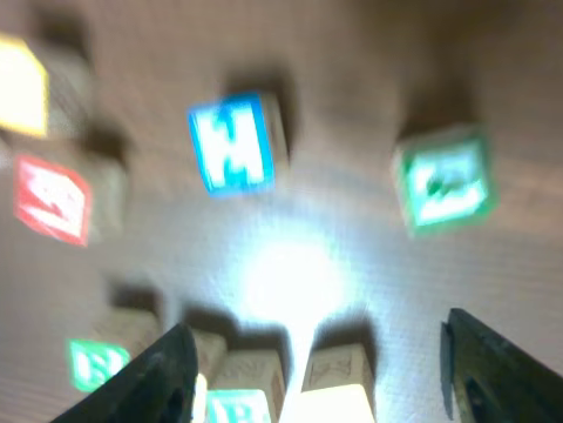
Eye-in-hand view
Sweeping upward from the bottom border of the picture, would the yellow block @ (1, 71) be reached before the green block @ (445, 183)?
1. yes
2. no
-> 2. no
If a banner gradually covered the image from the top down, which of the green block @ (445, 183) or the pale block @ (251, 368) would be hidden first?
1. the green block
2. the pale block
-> 1. the green block
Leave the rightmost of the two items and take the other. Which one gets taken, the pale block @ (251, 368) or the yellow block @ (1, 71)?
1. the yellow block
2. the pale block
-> 1. the yellow block
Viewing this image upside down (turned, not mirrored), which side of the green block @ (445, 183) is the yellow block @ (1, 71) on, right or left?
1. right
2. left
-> 1. right
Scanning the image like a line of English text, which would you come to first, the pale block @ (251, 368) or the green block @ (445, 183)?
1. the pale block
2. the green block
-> 1. the pale block
